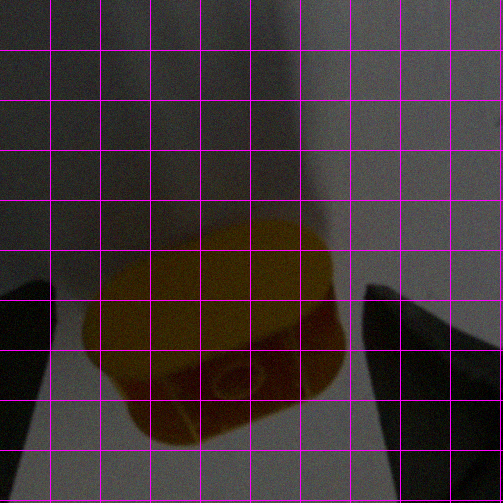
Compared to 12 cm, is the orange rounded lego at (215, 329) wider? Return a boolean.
False
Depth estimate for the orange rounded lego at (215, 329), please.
12.8 cm.
